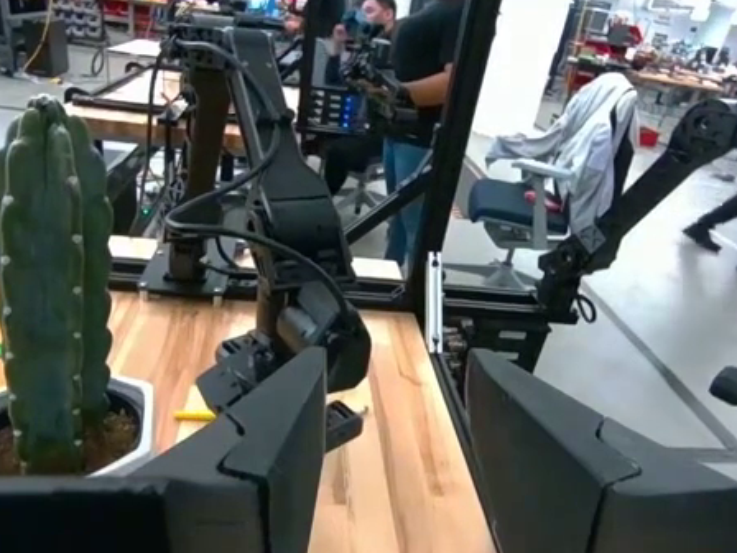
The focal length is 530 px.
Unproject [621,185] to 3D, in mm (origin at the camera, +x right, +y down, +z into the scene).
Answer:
(1045, -378, 2225)

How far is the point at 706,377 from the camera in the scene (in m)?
2.489

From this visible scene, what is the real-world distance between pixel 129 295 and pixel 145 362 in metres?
0.168

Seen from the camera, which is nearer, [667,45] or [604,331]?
[604,331]

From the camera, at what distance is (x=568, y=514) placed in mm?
68

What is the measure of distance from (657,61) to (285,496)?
19.510 ft

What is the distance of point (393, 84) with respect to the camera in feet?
5.198

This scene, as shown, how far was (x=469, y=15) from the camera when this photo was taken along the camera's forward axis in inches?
26.32

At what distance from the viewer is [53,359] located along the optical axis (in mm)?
321

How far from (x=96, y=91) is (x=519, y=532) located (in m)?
2.152

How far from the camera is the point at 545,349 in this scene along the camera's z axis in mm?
2484

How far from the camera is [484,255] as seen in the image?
9.233 feet

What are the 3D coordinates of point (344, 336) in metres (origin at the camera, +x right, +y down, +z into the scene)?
(-0.019, 0.047, 0.414)

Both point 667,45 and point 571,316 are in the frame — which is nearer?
point 571,316

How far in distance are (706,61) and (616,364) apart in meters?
3.832

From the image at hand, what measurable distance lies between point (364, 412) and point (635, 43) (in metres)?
5.488

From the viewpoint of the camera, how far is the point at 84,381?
346 millimetres

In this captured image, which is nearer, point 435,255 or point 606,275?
point 435,255

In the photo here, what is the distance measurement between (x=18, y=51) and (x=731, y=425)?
6.400 metres

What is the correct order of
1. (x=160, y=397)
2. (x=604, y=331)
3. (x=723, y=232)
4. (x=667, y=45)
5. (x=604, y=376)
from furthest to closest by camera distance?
(x=667, y=45), (x=723, y=232), (x=604, y=331), (x=604, y=376), (x=160, y=397)

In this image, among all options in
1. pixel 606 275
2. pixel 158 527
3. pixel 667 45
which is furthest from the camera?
pixel 667 45

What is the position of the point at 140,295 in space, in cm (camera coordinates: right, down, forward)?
(-34.0, 2.8, 78.6)

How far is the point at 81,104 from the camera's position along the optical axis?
5.721 ft
